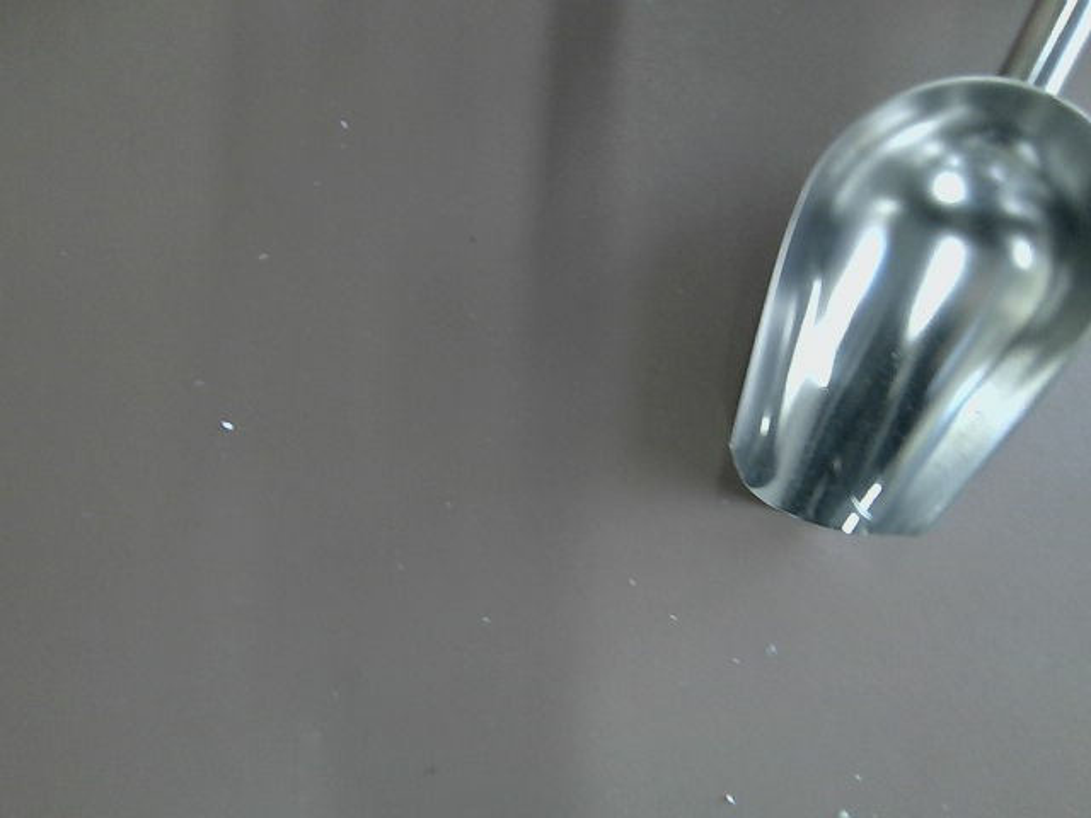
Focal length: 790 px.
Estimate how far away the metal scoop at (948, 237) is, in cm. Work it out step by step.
Physical size ≈ 14.6 cm
Endpoints: (865, 532), (994, 78)
Apparent size = √((994 - 865)² + (532 - 78)²) = 472 px
Distance from the camera = focal length × physical size / apparent size = 790 × 14.6 / 472 = 24.4 cm
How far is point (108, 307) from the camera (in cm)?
29.4
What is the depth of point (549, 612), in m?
0.282
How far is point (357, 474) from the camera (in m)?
0.288
